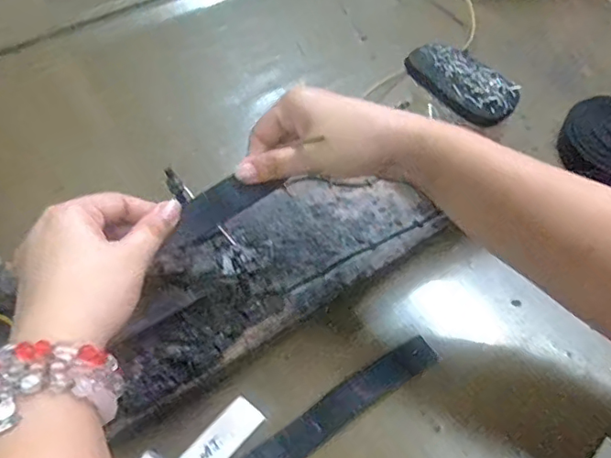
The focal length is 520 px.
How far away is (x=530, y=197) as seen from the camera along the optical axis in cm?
29.5

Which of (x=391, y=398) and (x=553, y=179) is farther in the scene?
(x=391, y=398)

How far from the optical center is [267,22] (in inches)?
27.05

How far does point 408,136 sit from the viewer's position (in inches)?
12.31

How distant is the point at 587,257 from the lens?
28.9 cm

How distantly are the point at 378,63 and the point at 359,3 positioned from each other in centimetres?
12.6

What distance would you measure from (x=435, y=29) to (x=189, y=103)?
1.036 feet

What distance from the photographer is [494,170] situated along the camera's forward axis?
0.301m

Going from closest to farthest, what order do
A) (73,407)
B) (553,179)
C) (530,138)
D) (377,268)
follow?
(73,407) < (553,179) < (377,268) < (530,138)

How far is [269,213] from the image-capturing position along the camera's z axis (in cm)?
46.1

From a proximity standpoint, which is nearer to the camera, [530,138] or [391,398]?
[391,398]

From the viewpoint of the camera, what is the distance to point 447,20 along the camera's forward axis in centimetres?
67.1

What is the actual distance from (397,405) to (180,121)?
41.4 cm

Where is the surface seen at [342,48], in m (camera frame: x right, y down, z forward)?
(0.048, -0.220, 0.645)

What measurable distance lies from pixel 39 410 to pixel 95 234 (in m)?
0.098

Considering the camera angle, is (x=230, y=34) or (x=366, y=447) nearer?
(x=366, y=447)

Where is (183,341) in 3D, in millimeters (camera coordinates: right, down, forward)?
(-85, 81, 388)

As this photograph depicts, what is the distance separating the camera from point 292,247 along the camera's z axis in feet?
1.448

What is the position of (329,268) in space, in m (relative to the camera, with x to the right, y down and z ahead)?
(0.021, 0.033, 0.427)

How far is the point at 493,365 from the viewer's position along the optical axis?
394 millimetres

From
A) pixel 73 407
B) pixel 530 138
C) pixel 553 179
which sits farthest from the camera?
pixel 530 138

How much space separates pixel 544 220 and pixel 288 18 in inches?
19.63

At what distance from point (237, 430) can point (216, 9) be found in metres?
0.544
